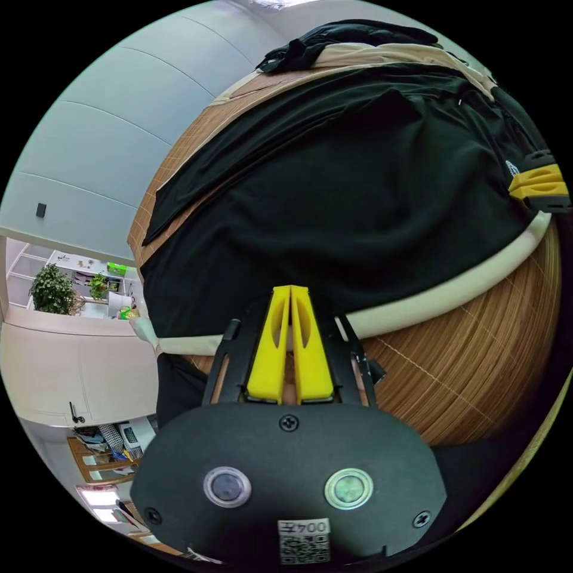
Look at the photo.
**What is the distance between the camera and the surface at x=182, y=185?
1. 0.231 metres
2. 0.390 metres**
2.

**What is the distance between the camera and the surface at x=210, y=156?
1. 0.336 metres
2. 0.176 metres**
1.

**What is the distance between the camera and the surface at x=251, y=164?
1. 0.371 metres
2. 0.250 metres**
2.

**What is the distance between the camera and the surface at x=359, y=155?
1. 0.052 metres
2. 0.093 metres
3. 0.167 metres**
3.

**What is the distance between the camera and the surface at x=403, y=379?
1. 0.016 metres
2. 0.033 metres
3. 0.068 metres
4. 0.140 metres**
4.

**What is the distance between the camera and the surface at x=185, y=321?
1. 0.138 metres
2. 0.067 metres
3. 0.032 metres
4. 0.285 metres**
4.

